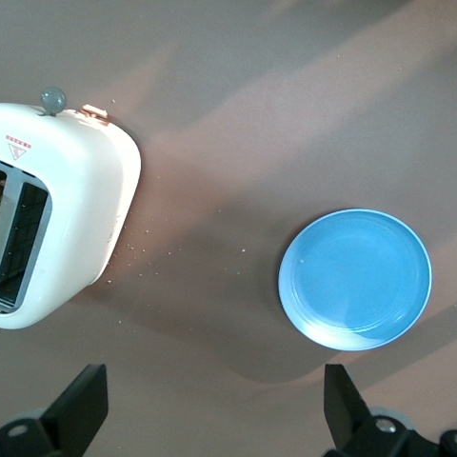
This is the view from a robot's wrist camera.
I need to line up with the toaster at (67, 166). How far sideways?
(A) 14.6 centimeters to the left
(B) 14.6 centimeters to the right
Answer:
(A)
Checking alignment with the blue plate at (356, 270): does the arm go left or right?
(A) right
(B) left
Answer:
(A)
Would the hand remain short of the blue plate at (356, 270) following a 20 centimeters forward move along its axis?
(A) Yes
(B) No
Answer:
(A)
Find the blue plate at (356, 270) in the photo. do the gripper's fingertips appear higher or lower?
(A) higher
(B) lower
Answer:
(B)
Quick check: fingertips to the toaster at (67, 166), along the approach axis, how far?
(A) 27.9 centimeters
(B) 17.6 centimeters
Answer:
(B)
